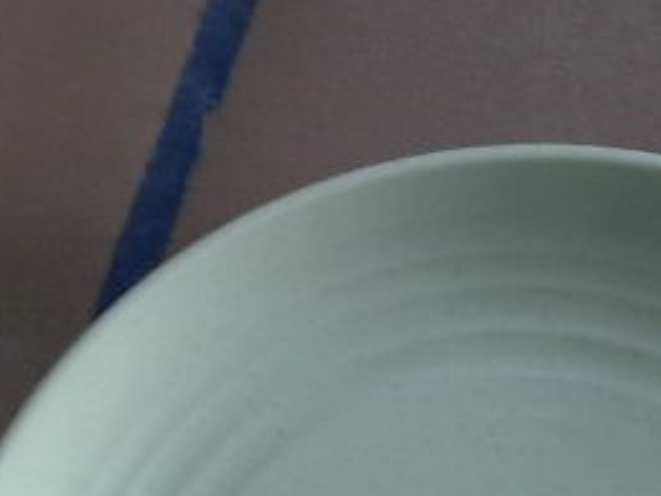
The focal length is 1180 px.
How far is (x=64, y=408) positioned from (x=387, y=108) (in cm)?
9.5

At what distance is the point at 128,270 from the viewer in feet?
0.81

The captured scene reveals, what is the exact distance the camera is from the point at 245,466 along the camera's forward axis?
22.8 centimetres

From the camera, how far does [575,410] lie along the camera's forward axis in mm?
235

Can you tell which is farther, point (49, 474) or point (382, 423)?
point (382, 423)

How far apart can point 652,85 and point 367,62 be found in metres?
0.06

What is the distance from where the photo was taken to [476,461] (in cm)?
23.3

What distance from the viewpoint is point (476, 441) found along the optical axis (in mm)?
234

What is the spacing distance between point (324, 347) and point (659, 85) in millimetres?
92

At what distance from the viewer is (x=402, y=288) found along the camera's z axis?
0.23 metres

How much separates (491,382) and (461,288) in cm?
2.0

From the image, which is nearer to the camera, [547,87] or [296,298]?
[296,298]

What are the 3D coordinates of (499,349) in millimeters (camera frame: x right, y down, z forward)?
(33, 20, 234)

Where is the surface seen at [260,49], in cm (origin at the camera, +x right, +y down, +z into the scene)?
(-1.5, -4.3, 25.6)

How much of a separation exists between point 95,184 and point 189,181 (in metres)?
0.02

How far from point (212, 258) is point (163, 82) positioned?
0.06 m

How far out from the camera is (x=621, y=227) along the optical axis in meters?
0.23

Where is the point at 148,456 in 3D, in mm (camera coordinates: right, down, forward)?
(-35, 40, 222)

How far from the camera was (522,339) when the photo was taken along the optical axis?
0.23 m

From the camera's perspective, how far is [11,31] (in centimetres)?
25.5

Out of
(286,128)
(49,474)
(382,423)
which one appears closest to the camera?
(49,474)

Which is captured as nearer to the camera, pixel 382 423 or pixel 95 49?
pixel 382 423

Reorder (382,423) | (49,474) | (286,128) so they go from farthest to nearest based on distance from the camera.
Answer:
(286,128) → (382,423) → (49,474)
